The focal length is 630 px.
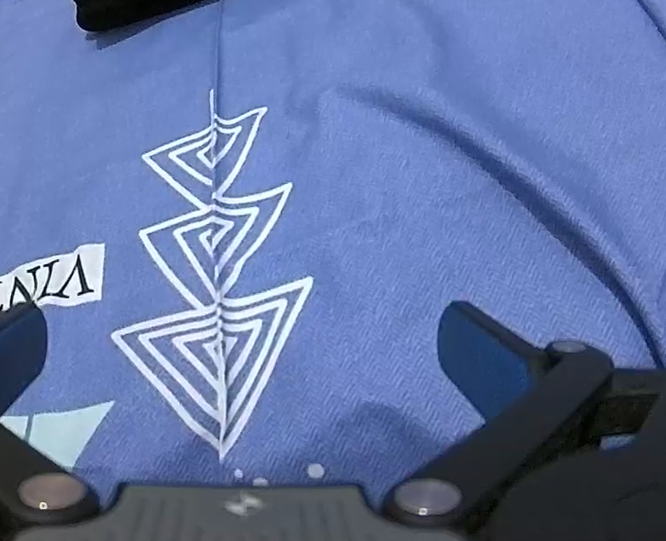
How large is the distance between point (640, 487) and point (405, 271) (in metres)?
0.19

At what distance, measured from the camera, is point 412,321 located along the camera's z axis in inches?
9.34

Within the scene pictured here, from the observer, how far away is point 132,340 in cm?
27.2

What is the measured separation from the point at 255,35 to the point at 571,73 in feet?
0.65

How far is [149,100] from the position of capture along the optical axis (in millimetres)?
373

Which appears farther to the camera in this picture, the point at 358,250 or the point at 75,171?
the point at 75,171

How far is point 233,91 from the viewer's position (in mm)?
347

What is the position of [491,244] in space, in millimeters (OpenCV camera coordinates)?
(62, -8, 243)

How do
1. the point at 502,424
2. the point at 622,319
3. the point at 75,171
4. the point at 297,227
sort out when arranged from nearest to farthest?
1. the point at 502,424
2. the point at 622,319
3. the point at 297,227
4. the point at 75,171

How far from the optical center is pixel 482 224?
248 mm

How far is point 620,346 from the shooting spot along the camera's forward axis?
20.8 centimetres

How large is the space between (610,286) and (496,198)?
0.06m

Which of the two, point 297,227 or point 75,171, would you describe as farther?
point 75,171

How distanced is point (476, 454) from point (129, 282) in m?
0.25

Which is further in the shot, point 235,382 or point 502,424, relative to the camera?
point 235,382

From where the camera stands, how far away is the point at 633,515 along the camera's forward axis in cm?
5.7

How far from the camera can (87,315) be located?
0.29m

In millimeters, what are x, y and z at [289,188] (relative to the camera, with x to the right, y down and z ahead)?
(-20, -38, 291)

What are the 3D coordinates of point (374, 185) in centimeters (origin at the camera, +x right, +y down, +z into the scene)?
(1.8, -3.7, 27.4)

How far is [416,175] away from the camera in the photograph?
268 mm

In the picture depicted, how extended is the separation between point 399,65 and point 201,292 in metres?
0.15

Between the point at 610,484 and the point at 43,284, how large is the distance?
305 mm

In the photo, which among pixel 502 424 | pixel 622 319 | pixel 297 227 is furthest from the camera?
pixel 297 227
